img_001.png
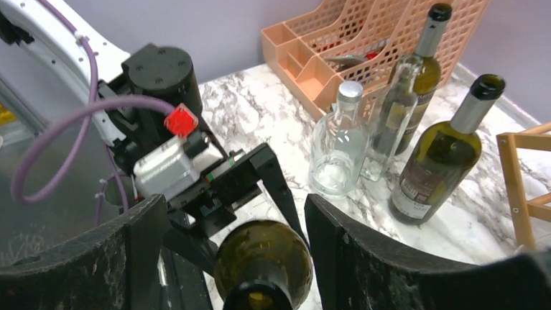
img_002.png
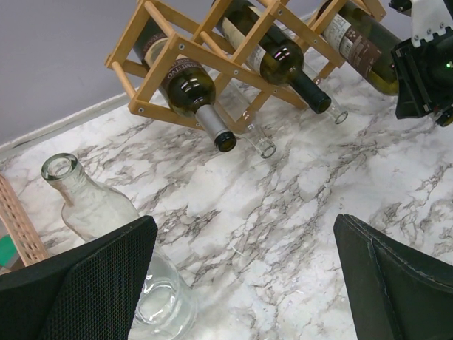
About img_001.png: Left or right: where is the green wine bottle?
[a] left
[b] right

b

